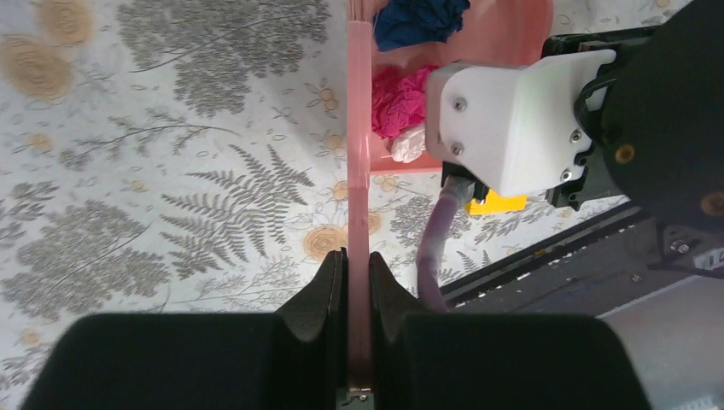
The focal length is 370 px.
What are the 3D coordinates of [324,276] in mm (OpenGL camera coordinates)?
(-12, -20, -110)

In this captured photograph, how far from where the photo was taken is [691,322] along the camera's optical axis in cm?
48.0

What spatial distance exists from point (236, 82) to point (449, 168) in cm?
16.7

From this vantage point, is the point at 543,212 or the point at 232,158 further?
the point at 543,212

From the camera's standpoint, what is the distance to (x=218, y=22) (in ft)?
0.768

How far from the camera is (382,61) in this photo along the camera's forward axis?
10.15 inches

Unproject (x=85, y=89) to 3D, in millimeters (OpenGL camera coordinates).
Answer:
(-187, 80, -244)

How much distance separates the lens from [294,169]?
294 millimetres

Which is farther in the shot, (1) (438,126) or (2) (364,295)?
(1) (438,126)

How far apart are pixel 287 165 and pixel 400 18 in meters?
0.135

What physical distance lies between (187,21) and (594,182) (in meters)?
0.255

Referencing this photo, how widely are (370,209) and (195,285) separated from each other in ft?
0.590

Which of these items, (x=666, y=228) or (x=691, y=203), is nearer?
(x=691, y=203)

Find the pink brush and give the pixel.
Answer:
(359, 154)

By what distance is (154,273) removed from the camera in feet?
1.082

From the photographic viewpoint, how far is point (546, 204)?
1.142 ft

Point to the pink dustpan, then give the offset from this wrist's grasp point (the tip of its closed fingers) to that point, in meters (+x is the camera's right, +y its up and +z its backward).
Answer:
(505, 35), offset (0.103, 0.143, -0.111)

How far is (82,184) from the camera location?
10.95 inches

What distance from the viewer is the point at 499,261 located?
15.03 inches
